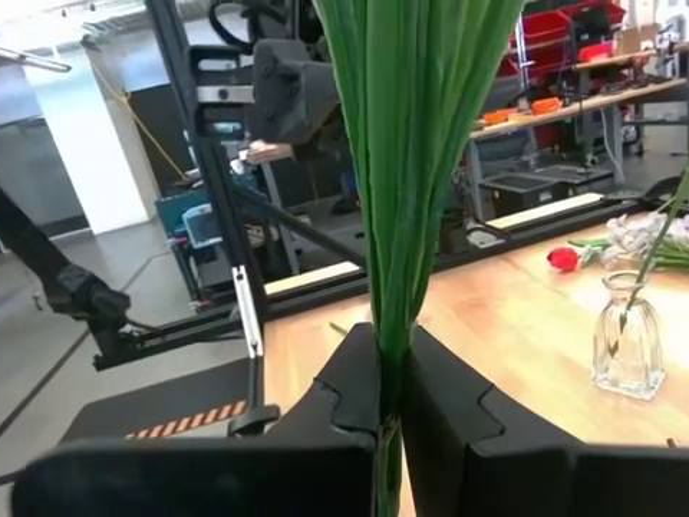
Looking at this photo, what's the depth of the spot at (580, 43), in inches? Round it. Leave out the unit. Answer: 164
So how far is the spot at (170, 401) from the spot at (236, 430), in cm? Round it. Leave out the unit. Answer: 200
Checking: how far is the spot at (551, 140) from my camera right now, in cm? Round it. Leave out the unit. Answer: 441
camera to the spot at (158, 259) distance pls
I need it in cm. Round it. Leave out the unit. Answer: 473
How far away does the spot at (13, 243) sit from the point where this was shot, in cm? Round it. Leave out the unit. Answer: 69
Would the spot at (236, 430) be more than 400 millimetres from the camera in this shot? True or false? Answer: True
